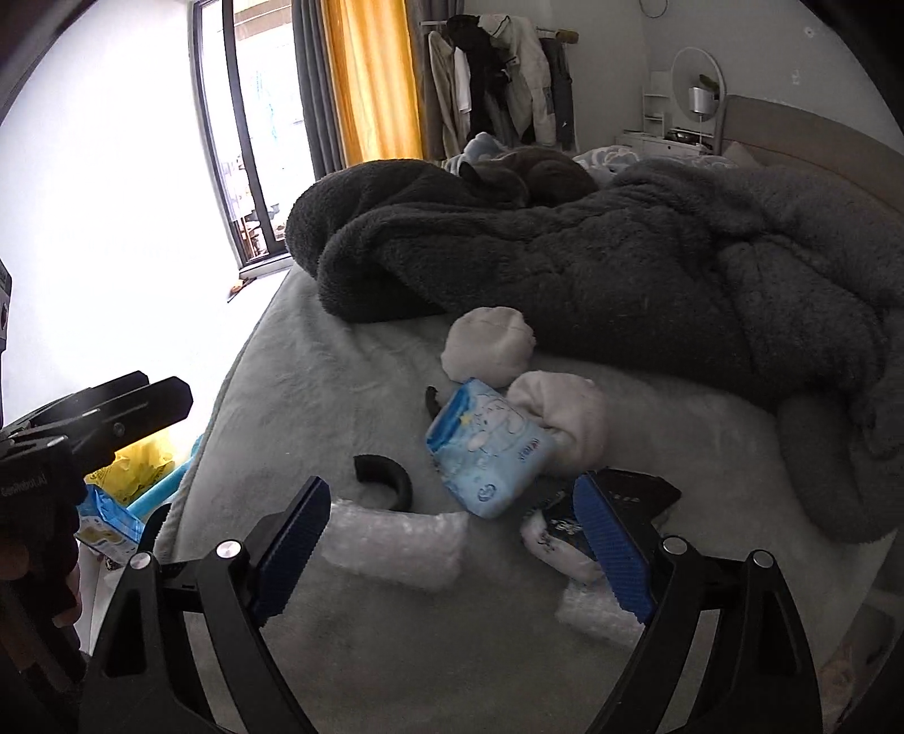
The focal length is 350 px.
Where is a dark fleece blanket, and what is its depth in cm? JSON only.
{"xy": [384, 235], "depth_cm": 30.0}
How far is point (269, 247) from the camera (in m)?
2.051
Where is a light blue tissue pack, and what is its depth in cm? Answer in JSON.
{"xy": [487, 449], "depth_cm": 18.8}
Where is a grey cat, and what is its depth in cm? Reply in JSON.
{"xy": [525, 177], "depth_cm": 47.8}
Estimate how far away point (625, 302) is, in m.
0.255
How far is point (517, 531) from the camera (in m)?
0.171
